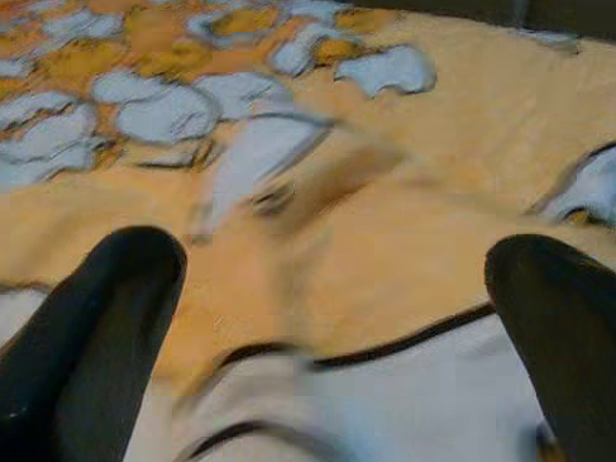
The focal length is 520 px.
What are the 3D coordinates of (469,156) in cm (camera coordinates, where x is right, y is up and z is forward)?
(13.0, 6.0, 41.8)

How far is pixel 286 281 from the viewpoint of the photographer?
25.3 cm

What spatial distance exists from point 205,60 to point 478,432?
1.872ft

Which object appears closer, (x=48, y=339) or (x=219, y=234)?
(x=48, y=339)

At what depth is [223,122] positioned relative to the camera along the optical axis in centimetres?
51.3

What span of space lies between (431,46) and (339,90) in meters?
0.151

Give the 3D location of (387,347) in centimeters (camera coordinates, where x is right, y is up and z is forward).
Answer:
(3.7, -5.3, 24.1)

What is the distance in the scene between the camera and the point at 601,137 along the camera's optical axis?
1.399 feet

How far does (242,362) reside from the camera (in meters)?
0.244

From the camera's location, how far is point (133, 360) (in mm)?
84

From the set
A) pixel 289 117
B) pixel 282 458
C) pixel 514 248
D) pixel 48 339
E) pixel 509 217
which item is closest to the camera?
pixel 48 339

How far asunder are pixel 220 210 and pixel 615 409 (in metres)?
0.244

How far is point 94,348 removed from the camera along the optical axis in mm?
68

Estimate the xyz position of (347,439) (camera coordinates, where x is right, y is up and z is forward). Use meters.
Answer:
(0.017, -0.089, 0.224)

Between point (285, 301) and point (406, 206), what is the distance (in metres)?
0.089

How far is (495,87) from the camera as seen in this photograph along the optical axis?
0.506 m

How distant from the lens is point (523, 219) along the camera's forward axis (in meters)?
0.273

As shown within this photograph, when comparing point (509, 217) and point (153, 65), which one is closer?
point (509, 217)

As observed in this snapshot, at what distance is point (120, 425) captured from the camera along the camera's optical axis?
0.263ft

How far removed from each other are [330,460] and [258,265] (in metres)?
0.094

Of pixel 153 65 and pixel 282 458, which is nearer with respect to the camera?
pixel 282 458

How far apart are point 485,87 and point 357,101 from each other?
0.417ft

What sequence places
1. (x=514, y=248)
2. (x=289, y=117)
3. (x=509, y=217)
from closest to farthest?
(x=514, y=248)
(x=509, y=217)
(x=289, y=117)
